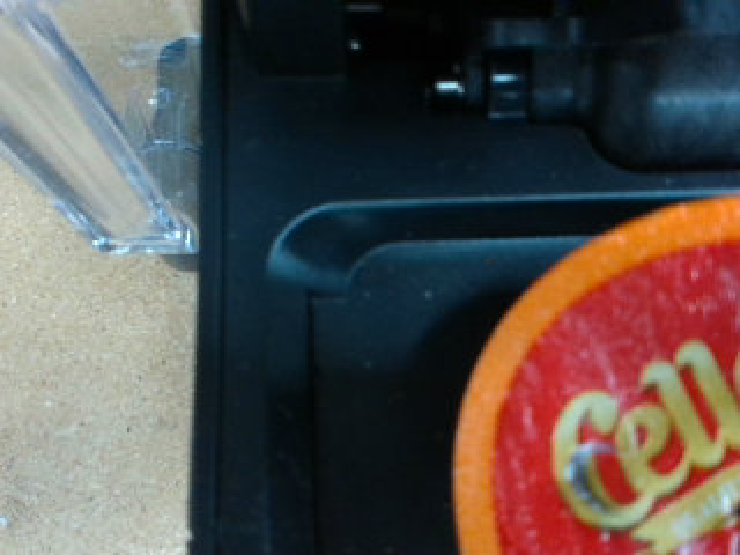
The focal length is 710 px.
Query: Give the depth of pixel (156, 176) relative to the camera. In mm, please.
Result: Roughly 175 millimetres from the viewpoint.
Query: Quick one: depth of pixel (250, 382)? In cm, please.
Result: It's roughly 7.7 centimetres from the lens.
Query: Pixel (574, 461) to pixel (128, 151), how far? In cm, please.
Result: It comes to 12.5 centimetres.
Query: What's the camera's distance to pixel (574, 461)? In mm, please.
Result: I'd say 64 millimetres.
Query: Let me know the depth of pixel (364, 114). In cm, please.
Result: It's 8.8 centimetres away.
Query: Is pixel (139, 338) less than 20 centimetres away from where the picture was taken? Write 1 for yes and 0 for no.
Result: 0
